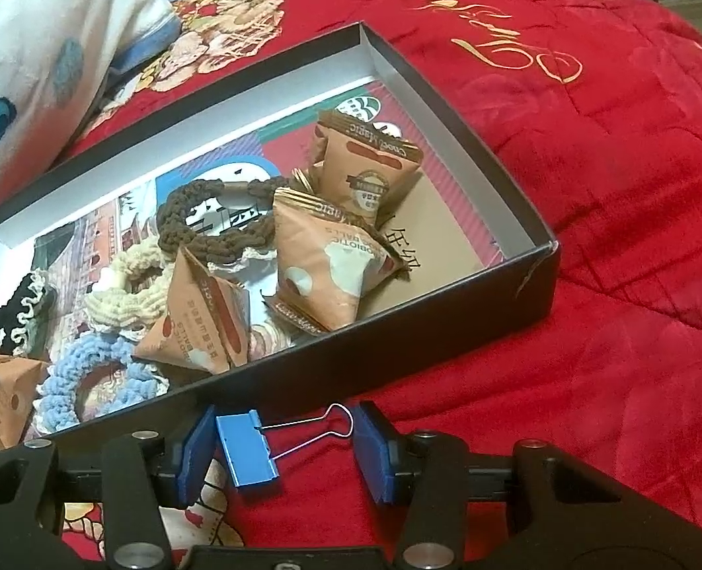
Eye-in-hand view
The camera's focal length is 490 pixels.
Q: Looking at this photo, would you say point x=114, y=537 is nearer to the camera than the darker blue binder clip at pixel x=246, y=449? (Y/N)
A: Y
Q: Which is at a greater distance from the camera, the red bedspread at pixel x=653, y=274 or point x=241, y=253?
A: Point x=241, y=253
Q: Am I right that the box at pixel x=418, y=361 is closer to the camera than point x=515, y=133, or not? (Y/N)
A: Y
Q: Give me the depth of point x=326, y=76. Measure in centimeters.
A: 30.0 centimeters
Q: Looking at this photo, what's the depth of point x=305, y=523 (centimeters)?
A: 15.6 centimeters
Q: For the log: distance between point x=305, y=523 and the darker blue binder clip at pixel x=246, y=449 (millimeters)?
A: 36 millimeters
